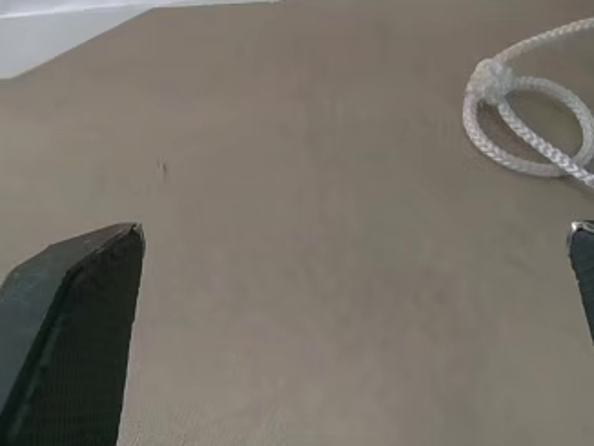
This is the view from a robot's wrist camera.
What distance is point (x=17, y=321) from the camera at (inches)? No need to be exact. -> 3 inches
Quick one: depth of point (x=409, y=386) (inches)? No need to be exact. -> 5 inches
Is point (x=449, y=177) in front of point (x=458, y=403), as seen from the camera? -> No
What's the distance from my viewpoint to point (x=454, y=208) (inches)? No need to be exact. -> 6 inches
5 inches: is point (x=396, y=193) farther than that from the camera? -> Yes
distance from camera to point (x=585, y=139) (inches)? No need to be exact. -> 6 inches
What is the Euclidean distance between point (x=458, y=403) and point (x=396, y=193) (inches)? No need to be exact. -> 2 inches
